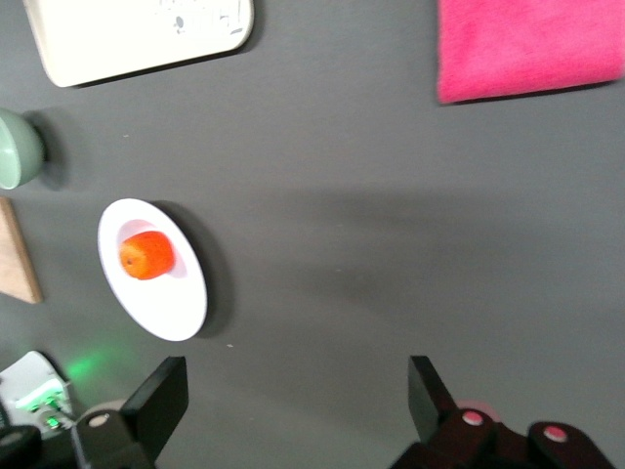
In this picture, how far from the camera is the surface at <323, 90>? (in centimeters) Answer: 36.2 cm.
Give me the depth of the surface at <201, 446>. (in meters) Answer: 0.700 m.
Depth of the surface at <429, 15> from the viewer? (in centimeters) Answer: 29.9 cm.
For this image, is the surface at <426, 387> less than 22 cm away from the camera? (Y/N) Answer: Y.
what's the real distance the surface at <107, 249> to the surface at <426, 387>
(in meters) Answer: 0.581 m.
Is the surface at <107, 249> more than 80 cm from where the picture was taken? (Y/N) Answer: N.
